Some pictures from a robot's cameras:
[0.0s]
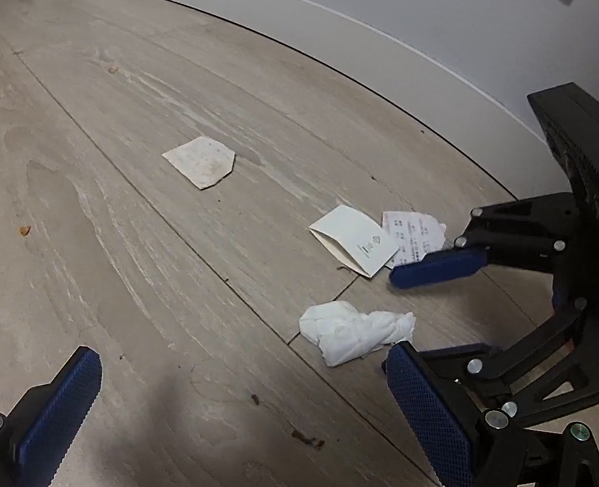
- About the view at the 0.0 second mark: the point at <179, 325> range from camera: 17.7 cm
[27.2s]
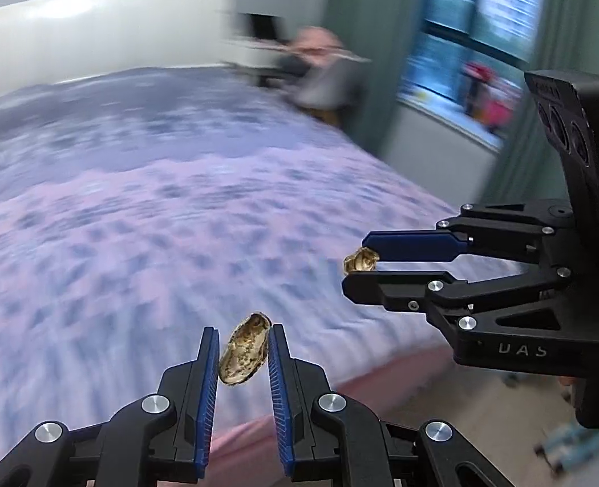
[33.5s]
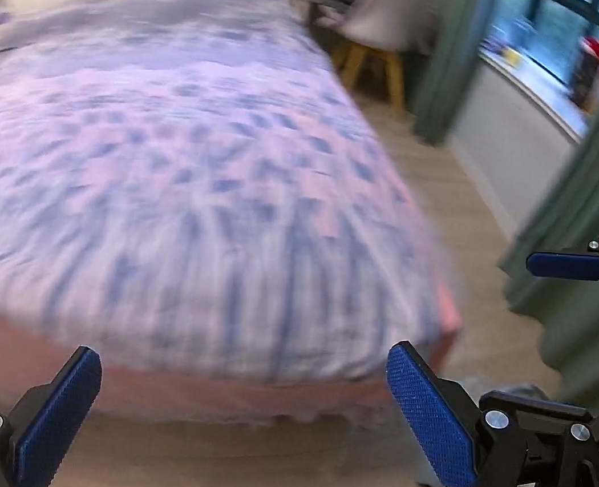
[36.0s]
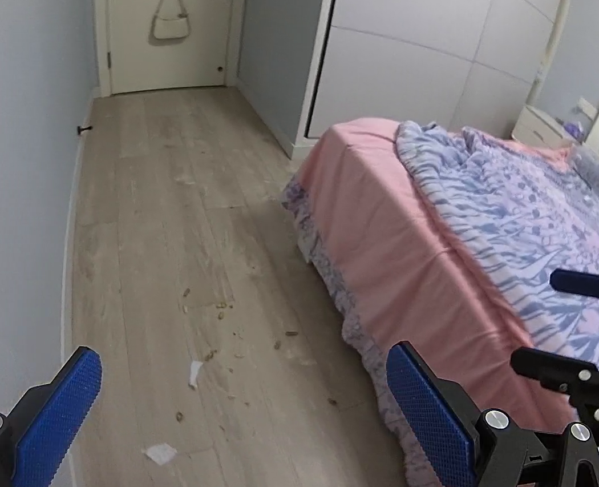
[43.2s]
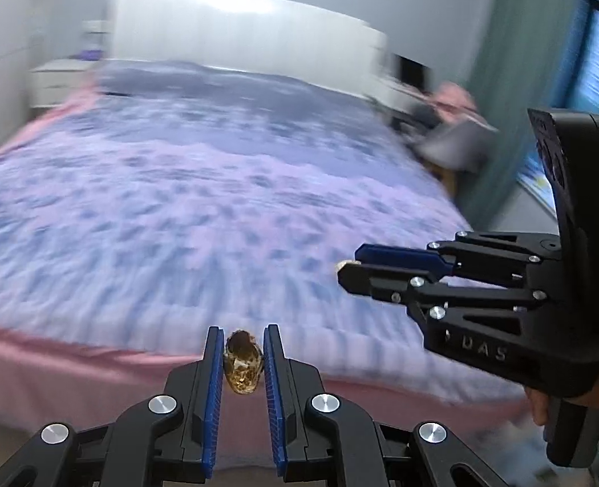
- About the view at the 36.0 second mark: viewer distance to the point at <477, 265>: 59.8 cm
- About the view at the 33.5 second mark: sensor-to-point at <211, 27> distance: 115.0 cm
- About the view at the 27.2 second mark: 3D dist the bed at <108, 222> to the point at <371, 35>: 186.0 cm
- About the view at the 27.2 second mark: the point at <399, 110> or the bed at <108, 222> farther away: the point at <399, 110>
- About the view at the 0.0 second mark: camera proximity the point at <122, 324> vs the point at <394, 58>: the point at <122, 324>
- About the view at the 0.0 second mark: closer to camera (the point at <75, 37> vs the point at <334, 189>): the point at <334, 189>
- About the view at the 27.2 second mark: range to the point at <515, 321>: 13.2 cm
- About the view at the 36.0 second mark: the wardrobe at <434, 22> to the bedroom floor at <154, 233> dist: 156.3 cm
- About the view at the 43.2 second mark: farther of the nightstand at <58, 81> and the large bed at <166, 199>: the nightstand
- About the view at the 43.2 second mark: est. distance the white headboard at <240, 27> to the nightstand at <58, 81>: 116.2 cm
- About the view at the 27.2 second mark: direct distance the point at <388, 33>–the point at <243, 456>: 207.9 cm
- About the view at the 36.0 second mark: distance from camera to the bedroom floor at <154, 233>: 113.1 cm
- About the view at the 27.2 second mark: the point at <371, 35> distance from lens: 182.9 cm
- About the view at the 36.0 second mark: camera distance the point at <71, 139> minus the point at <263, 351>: 17.9 cm
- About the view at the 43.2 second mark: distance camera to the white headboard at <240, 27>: 180.2 cm
